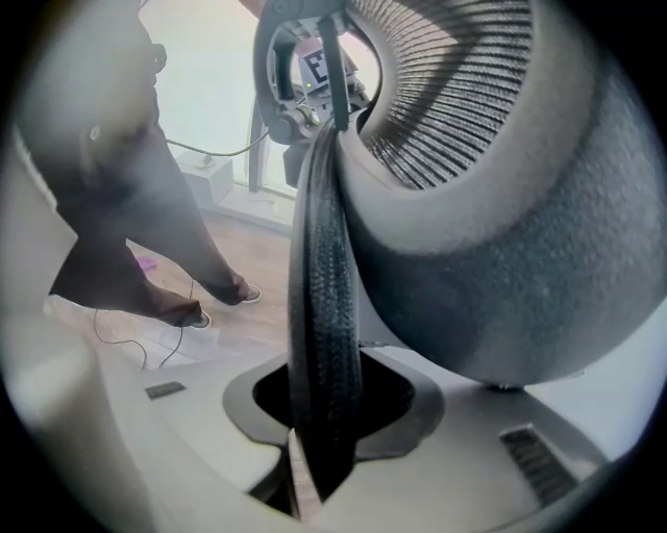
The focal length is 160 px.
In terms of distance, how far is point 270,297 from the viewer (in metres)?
1.05

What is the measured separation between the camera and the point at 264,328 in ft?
3.05

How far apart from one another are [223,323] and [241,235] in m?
0.69

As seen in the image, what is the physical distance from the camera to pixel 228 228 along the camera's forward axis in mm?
1146

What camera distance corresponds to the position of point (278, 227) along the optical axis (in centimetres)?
125.4

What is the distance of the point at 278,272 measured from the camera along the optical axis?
3.788 ft

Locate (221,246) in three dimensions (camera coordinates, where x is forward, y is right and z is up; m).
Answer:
(1.076, -0.887, 0.124)

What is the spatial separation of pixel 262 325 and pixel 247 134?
1.42m

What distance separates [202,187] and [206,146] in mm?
388

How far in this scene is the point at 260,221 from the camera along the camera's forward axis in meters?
1.20

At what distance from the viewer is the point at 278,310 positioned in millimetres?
1025

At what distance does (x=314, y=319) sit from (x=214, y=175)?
145.6cm

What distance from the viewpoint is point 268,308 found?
1.01 meters

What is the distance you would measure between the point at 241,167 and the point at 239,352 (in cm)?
137.9

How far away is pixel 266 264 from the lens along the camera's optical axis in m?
1.15

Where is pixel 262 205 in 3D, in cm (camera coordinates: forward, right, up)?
(120.1, -60.2, 47.1)

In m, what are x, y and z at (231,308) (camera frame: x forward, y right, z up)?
(0.918, -0.684, -0.313)
